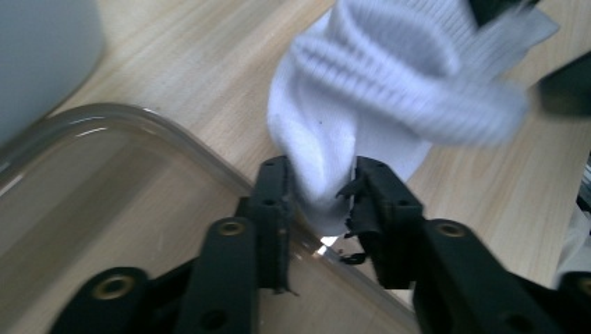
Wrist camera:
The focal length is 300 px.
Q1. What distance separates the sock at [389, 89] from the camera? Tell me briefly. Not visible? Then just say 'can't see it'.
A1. The sock at [389, 89] appears at a camera distance of 8.1 cm.

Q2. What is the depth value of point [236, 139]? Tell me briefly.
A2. Point [236, 139] has a depth from the camera of 12.6 cm.

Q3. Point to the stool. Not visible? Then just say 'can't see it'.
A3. can't see it

